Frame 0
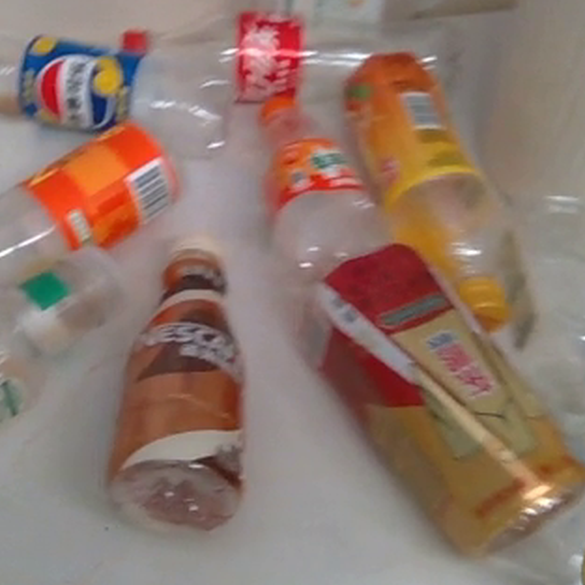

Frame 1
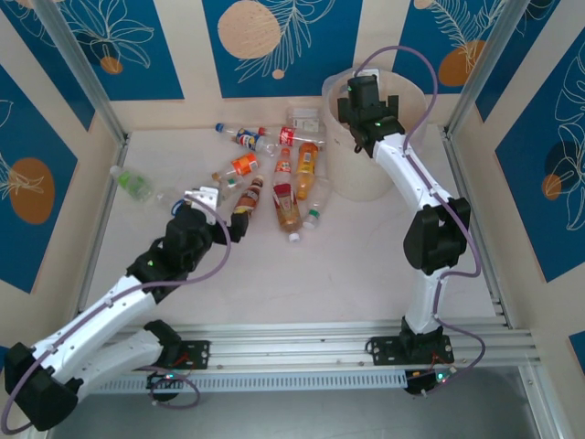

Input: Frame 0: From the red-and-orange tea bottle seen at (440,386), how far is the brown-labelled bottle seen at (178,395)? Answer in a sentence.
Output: Between the red-and-orange tea bottle seen at (440,386) and the brown-labelled bottle seen at (178,395), the distance is 111 millimetres.
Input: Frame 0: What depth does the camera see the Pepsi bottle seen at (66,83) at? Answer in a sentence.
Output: The Pepsi bottle seen at (66,83) is at a depth of 472 millimetres.
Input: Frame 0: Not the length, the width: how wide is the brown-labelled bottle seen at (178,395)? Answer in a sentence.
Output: The real-world width of the brown-labelled bottle seen at (178,395) is close to 52 millimetres.
